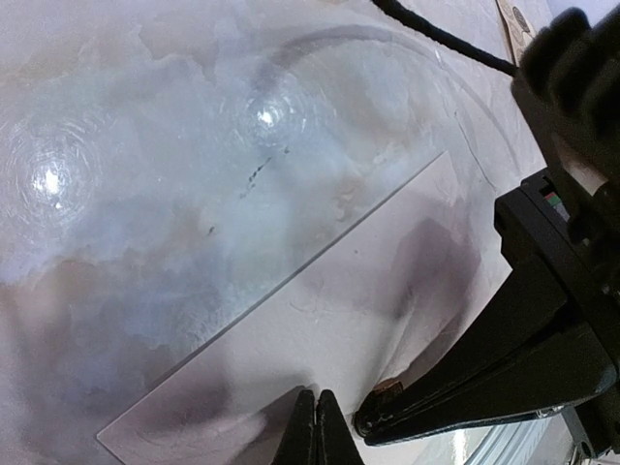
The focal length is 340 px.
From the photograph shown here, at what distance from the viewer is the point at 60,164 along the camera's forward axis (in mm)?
61

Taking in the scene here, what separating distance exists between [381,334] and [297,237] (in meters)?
0.049

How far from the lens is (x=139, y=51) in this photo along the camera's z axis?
2.75 inches

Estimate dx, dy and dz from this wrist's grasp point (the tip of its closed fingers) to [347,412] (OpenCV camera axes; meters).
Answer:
(0.011, 0.011, 0.013)

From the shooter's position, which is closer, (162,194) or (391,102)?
(162,194)

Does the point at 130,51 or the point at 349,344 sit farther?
the point at 349,344

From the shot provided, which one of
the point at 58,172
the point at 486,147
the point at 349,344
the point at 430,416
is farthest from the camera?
the point at 486,147

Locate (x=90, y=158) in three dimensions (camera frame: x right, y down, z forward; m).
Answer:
(-0.049, -0.017, 0.065)

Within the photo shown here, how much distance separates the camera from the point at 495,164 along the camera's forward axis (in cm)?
17.4

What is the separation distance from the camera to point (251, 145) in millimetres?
88

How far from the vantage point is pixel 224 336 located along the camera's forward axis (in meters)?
0.083

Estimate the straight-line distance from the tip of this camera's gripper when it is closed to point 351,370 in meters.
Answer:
0.019

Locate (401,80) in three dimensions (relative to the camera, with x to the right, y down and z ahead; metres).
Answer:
(0.036, -0.061, 0.126)

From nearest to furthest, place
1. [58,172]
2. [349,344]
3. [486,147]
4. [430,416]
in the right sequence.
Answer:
[58,172]
[430,416]
[349,344]
[486,147]

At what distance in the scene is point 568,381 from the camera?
6.4 cm

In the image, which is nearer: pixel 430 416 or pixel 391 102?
pixel 430 416

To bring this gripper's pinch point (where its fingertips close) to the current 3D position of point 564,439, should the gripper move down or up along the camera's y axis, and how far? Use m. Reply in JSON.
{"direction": "down", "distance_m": 0.297}

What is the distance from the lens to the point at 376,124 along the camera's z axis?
11.6 cm

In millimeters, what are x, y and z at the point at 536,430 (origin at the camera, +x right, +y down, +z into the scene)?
(228, 200, 253)

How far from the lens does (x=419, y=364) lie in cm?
13.0

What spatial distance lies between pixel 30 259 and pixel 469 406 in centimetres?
11.5

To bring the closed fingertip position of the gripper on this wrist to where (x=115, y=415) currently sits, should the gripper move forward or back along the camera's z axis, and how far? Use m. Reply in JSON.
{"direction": "back", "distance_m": 0.029}

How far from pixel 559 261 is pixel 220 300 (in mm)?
94

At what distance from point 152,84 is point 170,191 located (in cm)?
2.7

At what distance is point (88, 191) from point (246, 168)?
4.0cm

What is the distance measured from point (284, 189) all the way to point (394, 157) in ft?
0.162

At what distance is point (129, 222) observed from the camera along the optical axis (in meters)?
0.070
